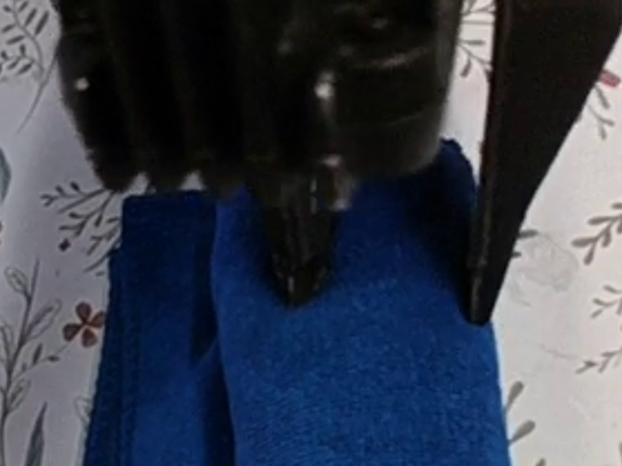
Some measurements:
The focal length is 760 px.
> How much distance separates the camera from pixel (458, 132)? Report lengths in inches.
~9.2 inches.
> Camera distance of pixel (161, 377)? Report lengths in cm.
~19.7 centimeters.
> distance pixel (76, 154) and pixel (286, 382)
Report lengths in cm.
~13.6 centimeters.
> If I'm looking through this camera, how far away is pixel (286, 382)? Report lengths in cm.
~15.7 centimeters.
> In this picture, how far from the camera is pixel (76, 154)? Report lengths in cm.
~25.4 centimeters.
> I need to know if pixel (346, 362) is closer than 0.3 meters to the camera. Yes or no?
Yes.
